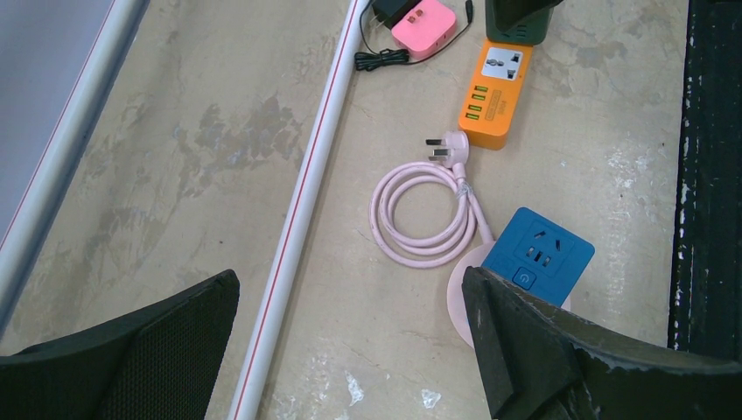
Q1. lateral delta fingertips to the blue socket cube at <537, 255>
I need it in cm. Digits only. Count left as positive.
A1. -12.3

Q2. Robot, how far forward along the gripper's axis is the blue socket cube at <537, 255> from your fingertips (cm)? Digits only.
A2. 7.5

